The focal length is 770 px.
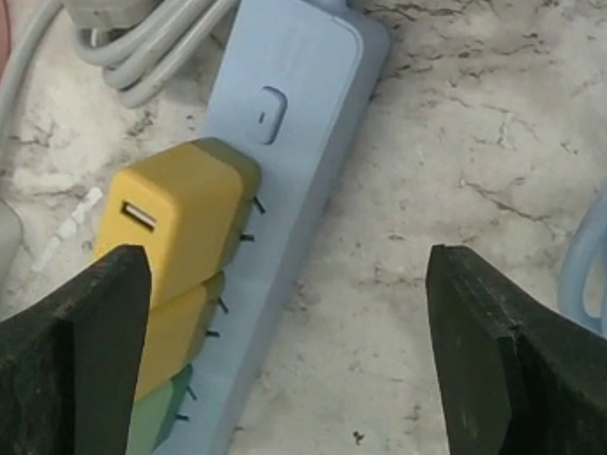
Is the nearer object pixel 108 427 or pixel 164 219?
pixel 108 427

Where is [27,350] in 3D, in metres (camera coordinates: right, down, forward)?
(-0.033, 0.014, 0.093)

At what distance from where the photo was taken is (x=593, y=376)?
0.272 feet

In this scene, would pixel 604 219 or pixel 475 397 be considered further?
pixel 604 219

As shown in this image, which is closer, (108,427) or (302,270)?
(108,427)

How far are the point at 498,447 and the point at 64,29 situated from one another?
26.3cm

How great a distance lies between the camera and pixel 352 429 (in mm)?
298

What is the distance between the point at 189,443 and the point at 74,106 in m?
0.14

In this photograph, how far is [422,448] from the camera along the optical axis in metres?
0.28

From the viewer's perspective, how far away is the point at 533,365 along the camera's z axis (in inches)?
3.49

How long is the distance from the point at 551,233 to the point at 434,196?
0.04 metres

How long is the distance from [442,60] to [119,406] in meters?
0.15

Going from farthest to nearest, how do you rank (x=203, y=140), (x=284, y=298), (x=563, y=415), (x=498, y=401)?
(x=284, y=298) > (x=203, y=140) > (x=498, y=401) > (x=563, y=415)

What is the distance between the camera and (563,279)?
0.685 feet

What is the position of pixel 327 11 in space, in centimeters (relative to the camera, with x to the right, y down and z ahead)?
(0.7, -6.4, 22.2)

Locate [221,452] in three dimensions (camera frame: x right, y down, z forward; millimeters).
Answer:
(-33, 90, 317)

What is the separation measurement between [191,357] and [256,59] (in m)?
0.11

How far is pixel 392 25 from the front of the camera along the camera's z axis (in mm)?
241

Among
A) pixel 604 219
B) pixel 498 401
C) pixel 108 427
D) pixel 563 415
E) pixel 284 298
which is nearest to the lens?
pixel 563 415

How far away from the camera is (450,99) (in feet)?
0.79

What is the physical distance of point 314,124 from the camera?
23.3cm

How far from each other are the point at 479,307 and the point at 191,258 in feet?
0.45

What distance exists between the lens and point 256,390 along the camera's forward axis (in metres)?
0.31
